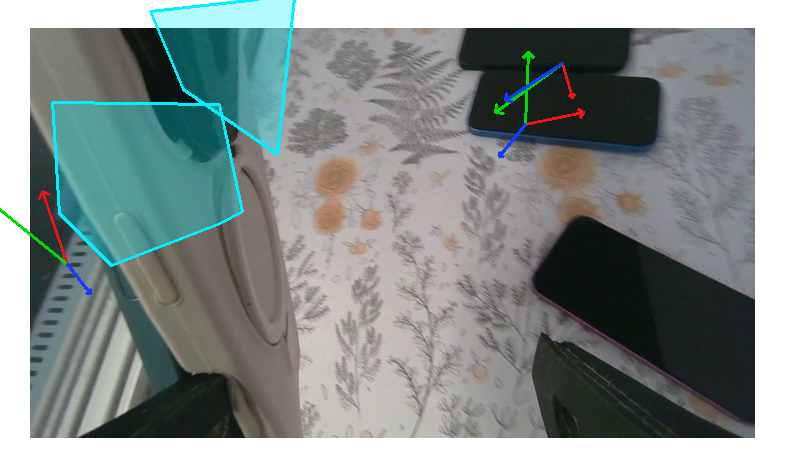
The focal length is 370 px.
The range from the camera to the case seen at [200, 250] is 2.7 in.
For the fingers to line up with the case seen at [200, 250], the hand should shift 1.5 in left.
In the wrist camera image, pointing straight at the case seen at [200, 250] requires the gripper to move up.
